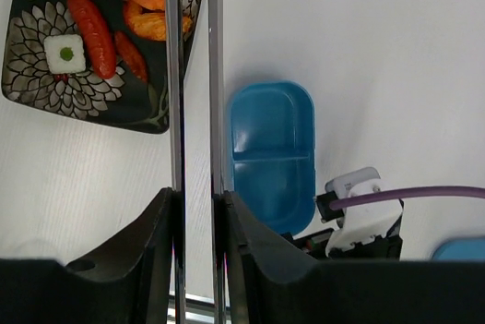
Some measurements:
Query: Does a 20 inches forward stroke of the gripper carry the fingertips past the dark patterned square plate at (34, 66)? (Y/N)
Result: Y
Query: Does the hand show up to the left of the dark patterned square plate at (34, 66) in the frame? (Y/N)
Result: N
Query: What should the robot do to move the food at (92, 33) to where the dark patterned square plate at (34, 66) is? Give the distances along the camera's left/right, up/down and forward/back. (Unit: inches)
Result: left 2.8; down 1.3; forward 0.6
